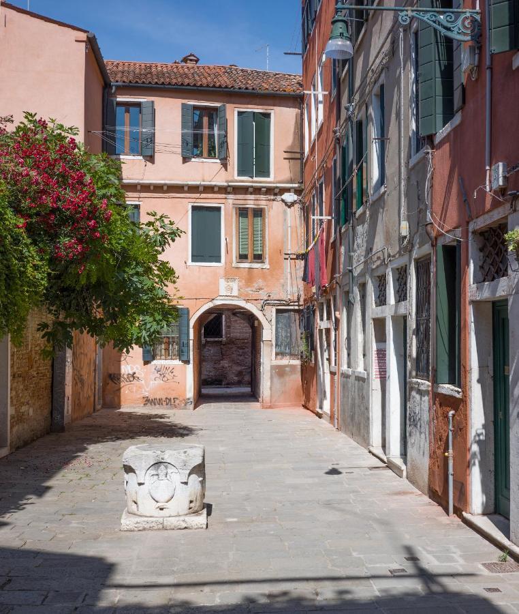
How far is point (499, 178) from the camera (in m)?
6.172
